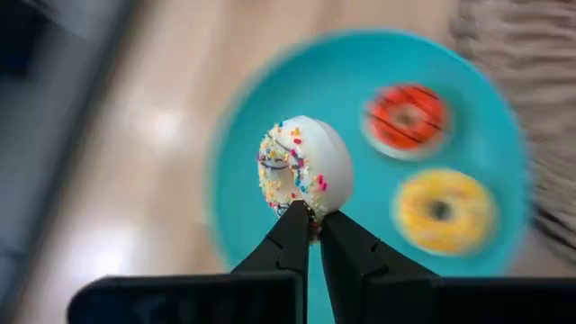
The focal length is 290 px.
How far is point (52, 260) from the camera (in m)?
0.315
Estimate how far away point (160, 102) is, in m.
0.304
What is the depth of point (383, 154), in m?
0.198
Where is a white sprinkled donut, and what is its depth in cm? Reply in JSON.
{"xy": [301, 171], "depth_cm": 10.2}
